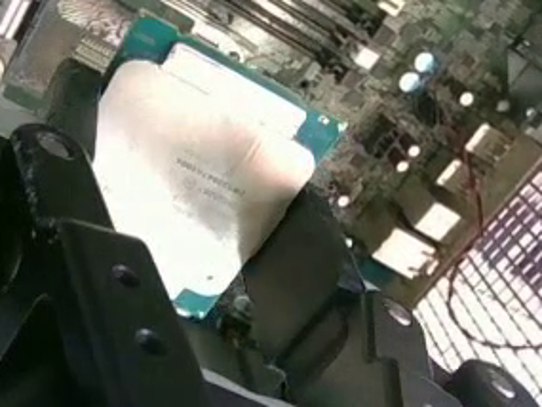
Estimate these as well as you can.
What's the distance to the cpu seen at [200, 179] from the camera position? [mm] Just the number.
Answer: 143
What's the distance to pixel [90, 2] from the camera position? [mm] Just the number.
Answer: 282
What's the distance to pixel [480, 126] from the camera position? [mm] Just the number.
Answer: 325
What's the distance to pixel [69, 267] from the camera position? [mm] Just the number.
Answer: 82
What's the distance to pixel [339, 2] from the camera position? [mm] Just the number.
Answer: 300
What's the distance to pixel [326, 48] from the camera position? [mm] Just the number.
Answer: 308
